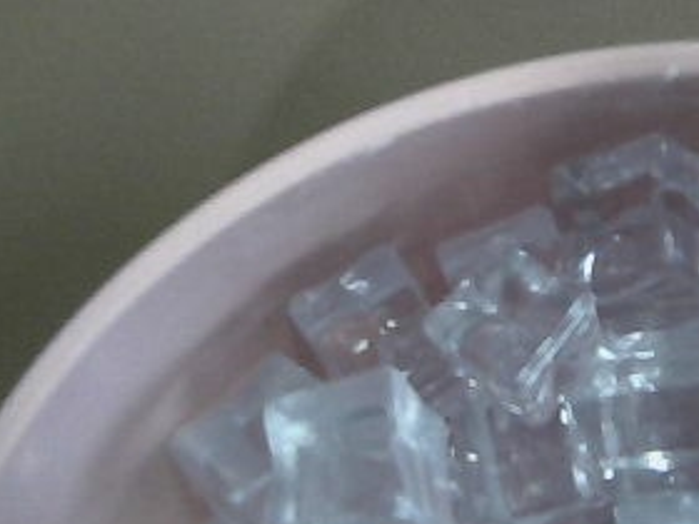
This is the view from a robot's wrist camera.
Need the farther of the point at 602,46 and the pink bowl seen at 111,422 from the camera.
the point at 602,46
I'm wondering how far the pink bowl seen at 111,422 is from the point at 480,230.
6.0 centimetres
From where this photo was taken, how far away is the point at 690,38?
20.9 centimetres
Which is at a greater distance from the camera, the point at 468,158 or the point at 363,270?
the point at 363,270
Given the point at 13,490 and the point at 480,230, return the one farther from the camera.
the point at 480,230
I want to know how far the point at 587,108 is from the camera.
13.7 centimetres
